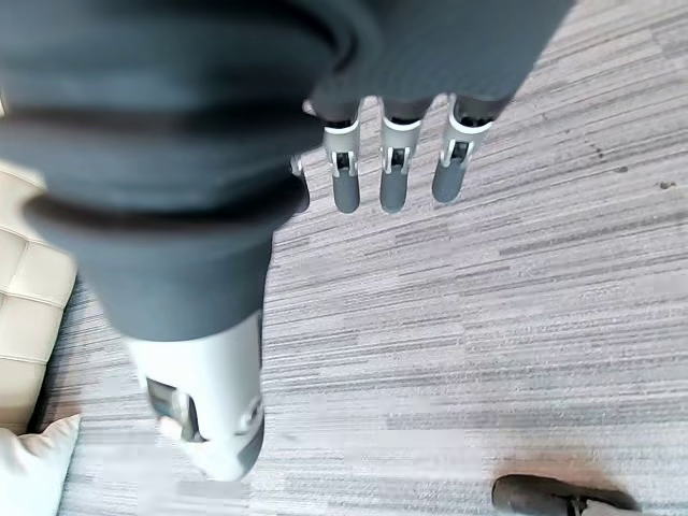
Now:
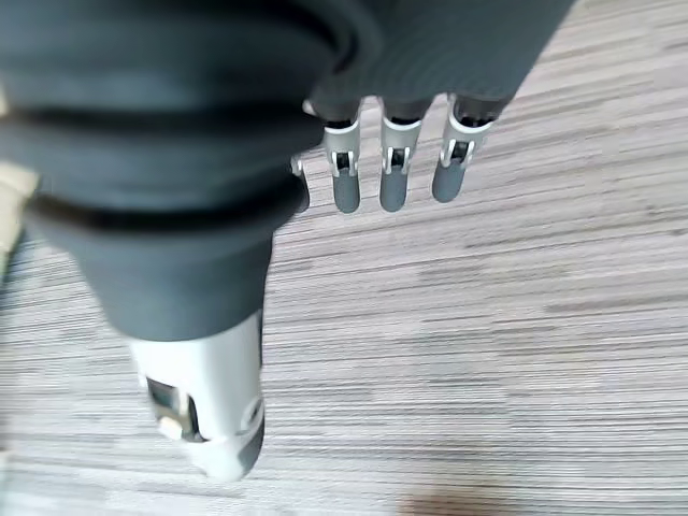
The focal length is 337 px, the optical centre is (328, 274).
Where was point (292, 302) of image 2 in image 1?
[294, 270]
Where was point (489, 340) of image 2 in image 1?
[452, 284]
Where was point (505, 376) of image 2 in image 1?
[464, 312]
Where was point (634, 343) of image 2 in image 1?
[578, 273]
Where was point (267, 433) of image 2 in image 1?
[277, 375]
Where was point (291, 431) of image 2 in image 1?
[295, 372]
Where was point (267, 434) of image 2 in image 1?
[277, 376]
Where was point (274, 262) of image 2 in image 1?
[280, 240]
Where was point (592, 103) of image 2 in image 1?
[550, 62]
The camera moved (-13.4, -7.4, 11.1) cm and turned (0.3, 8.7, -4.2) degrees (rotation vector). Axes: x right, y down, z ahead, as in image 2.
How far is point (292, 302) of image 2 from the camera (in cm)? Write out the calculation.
Match in image 1: (294, 270)
Lens distortion: small
Corrected for the turn = (294, 270) rotated by (-0.3, -8.7, 4.2) degrees = (241, 267)
Disparity in x = 241 − 292 = -51 px
Pixels from centre = 241 − 328 = -87 px
Depth = (focal length × move right − pixels from centre × move ahead) / disparity = (337 × (-13.4) − (-87) × 11.1) / (-51) = (-4515.8 − (-965.7)) / (-51) = -3550.1 / (-51) = 69.6 cm
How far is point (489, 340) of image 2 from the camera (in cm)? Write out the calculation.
Match in image 1: (452, 284)
Lens distortion: small
Corrected for the turn = (452, 284) rotated by (-0.3, -8.7, 4.2) degrees = (396, 292)
Disparity in x = 396 − 489 = -93 px
Pixels from centre = 396 − 328 = 68 px
Depth = (focal length × move right − pixels from centre × move ahead) / disparity = (337 × (-13.4) − 68 × 11.1) / (-93) = (-4515.8 − 754.8) / (-93) = -5270.6 / (-93) = 56.7 cm
